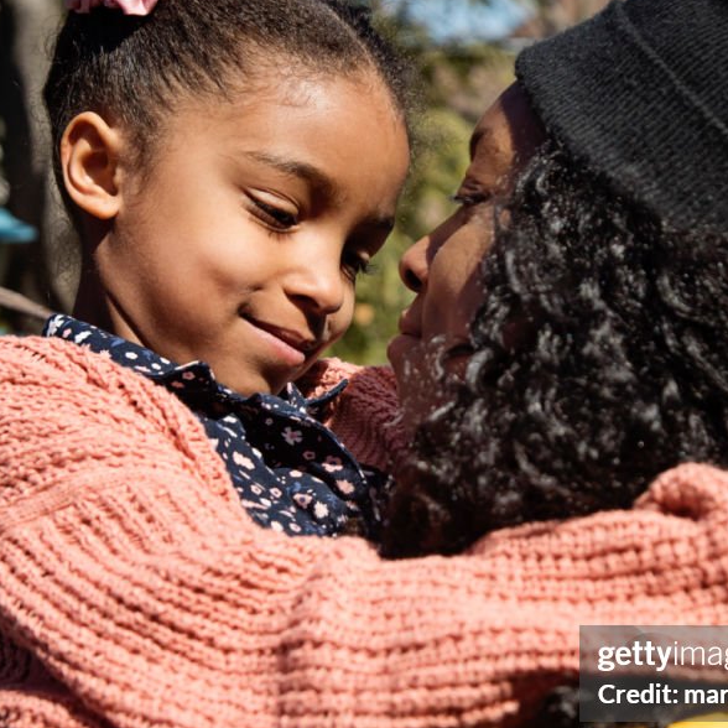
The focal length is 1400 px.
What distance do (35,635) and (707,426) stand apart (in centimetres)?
69

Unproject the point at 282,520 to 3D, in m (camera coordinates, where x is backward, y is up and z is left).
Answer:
(-1.62, -0.18, 0.09)

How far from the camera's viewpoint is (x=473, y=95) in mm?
5088

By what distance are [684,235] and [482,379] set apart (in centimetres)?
25

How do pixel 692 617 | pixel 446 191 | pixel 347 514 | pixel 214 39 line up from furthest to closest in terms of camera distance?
pixel 446 191 → pixel 214 39 → pixel 347 514 → pixel 692 617

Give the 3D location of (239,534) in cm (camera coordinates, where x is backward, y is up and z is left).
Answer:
(-141, -17, 13)

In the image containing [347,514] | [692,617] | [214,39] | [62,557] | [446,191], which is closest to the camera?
[692,617]

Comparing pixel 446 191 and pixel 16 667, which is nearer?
pixel 16 667

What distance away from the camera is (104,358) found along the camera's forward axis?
165 cm

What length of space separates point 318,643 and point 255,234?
76cm

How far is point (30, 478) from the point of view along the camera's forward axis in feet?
4.94

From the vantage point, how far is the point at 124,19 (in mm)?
2065

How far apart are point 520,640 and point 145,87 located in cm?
111

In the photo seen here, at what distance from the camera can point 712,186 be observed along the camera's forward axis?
4.67 ft

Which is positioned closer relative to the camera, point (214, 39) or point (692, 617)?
point (692, 617)

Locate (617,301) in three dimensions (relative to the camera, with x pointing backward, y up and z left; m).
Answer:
(-1.41, 0.06, -0.26)

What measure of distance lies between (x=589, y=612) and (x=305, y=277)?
820 mm

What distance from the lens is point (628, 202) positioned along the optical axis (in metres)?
1.45

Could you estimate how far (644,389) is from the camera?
1367 mm

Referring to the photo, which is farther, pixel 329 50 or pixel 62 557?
pixel 329 50

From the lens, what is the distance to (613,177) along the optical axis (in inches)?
57.2

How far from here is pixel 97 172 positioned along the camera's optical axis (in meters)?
2.00

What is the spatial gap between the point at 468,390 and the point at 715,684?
408 millimetres
